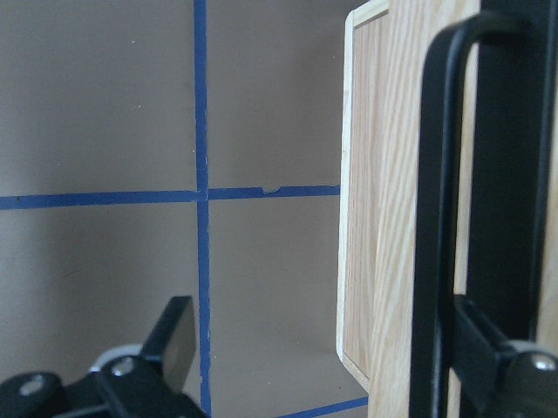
Camera-to-pixel (111, 84) range? Measure in millimetres. Return JSON.
Answer:
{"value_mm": 314}
Work out how far the handle at (435, 218) is from the camera's viewpoint. Measure in millimetres. Return JSON.
Answer:
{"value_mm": 130}
